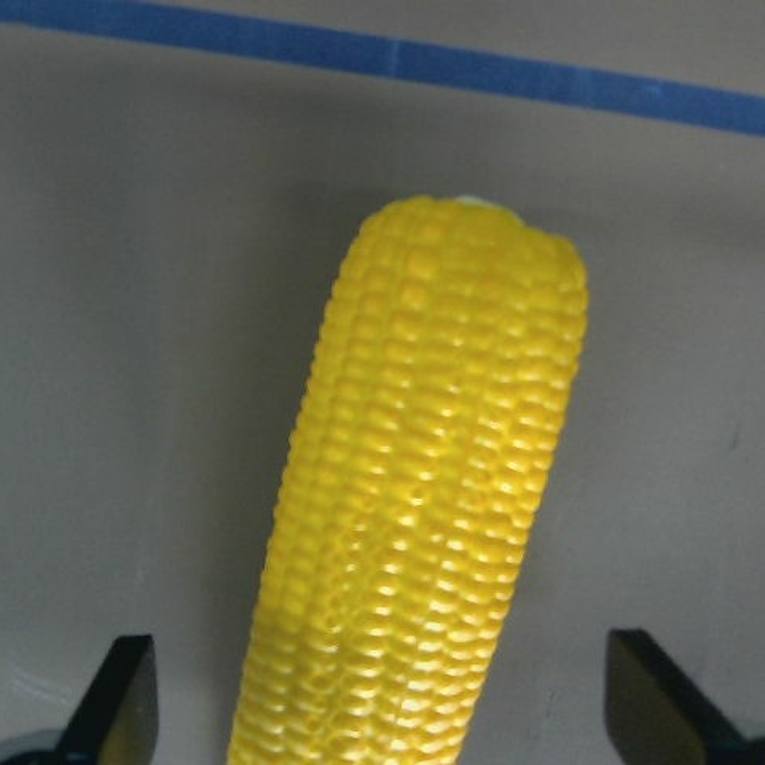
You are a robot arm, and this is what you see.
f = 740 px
Input: How far does the corn sit to either side of the jaws (cm)? Tell me briefly.
Output: That's 0.7 centimetres to the right.
Input: What is the depth value of the corn (cm)? Tell me briefly.
Output: Close to 13.1 centimetres.
